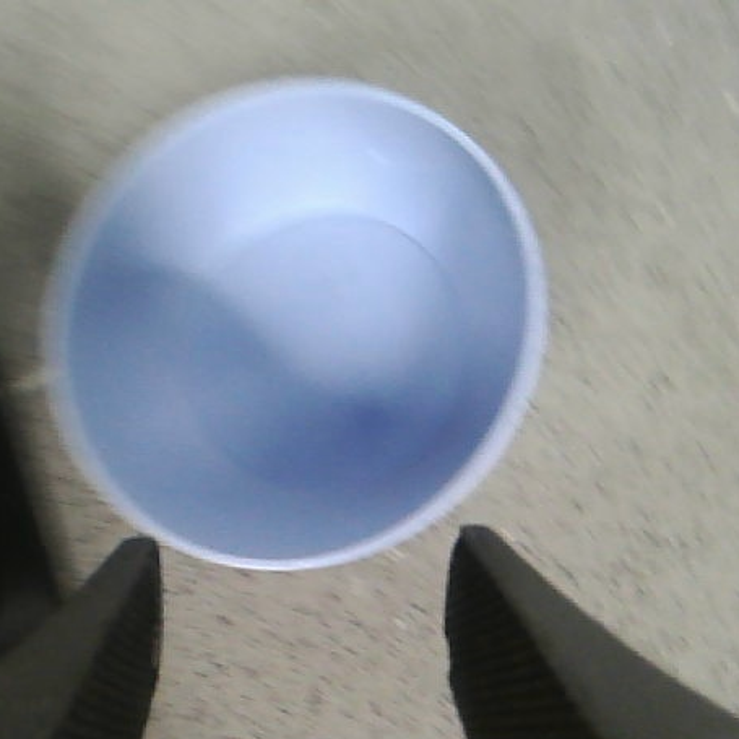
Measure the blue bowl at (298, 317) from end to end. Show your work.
True span ≈ 15.1 cm
Opposite edges: (115, 508), (477, 146)
Span in the image = √((477 - 115)² + (508 - 146)²) = 512 px
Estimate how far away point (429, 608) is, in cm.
28.4
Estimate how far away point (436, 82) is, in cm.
31.8
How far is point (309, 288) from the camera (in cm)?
30.2
